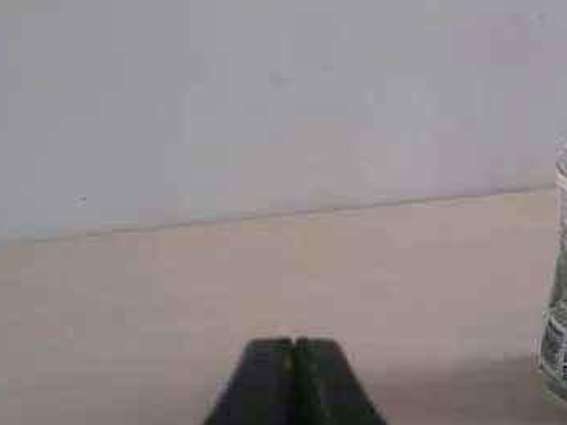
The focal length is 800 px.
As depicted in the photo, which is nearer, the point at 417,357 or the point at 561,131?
the point at 417,357

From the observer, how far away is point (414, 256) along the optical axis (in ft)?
2.14

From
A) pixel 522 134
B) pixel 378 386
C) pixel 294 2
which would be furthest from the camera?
pixel 522 134

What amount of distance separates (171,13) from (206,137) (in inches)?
4.31

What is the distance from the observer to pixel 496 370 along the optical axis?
50.8 centimetres

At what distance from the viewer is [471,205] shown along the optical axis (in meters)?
0.74

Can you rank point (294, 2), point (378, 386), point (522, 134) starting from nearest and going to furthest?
point (378, 386) → point (294, 2) → point (522, 134)

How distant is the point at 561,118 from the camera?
73.5cm

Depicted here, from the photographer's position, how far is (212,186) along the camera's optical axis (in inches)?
27.50

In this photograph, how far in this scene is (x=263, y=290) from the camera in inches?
23.97

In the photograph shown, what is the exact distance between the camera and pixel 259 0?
623mm

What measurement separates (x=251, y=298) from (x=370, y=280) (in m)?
0.09

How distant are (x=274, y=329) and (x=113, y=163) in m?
0.21

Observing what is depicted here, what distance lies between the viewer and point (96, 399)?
1.627ft

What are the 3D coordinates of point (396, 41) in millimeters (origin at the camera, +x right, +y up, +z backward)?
(94, 143, -663)

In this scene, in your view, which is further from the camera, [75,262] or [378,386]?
[75,262]

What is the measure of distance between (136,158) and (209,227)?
0.306ft

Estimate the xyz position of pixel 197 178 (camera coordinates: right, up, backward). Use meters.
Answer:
(-0.074, 0.030, -0.692)

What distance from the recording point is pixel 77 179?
67.2 centimetres

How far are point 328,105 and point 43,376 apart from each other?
12.51 inches

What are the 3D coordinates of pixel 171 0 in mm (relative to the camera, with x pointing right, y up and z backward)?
(-85, 162, -611)

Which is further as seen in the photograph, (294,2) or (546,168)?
(546,168)

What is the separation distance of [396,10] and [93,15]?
0.790 ft
